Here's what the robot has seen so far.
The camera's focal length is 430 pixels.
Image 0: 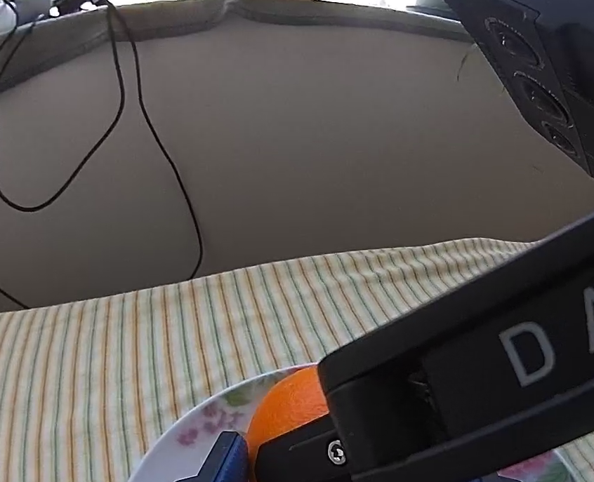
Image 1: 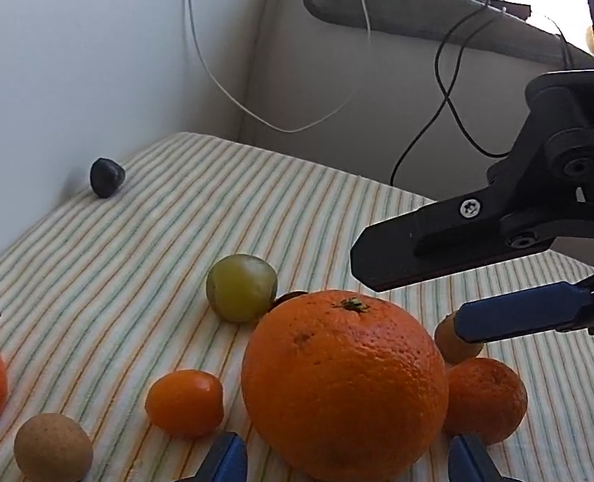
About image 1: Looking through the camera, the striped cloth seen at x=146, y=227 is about 0.252 m away.
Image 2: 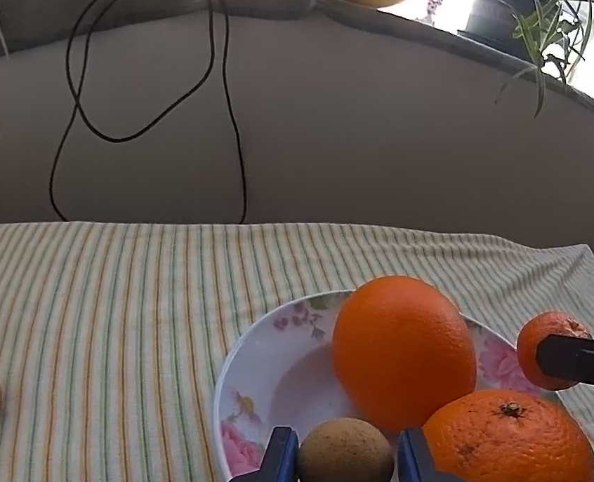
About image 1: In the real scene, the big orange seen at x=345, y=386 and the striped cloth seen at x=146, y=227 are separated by 0.178 m, point to point.
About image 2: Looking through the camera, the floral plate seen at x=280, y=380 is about 0.193 m away.
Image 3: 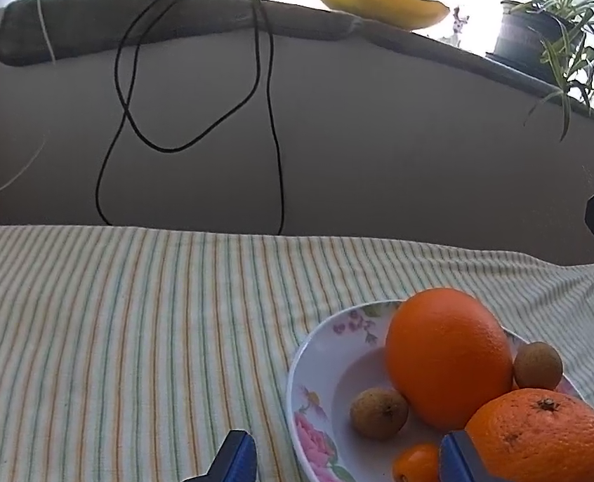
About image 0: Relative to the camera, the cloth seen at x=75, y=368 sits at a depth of 0.218 m.
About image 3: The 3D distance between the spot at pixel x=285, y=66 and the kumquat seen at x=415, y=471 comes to 0.441 m.
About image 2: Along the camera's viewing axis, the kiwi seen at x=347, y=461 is 0.096 m out.
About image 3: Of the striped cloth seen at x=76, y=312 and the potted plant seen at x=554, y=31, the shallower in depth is the striped cloth.
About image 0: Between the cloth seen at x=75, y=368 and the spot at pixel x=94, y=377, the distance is 0.016 m.
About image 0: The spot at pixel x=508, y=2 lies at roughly 0.078 m from the camera.
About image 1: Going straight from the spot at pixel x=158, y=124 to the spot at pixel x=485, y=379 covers 0.330 m.
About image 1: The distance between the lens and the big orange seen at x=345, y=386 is 0.117 m.
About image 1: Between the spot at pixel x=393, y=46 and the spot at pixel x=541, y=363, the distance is 0.395 m.
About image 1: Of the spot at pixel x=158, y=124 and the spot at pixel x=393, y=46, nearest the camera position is the spot at pixel x=158, y=124.
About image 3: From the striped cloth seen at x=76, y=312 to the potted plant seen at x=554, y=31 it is 0.614 m.
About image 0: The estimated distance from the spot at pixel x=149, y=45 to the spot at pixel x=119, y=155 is 0.116 m.
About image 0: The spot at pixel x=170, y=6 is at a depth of 0.365 m.
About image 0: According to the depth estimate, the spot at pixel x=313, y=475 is 0.084 m from the camera.
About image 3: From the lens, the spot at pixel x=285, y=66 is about 0.476 m away.
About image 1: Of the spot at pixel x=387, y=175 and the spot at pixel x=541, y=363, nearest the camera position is the spot at pixel x=541, y=363.
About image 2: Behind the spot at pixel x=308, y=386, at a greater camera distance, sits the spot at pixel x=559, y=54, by 0.196 m.
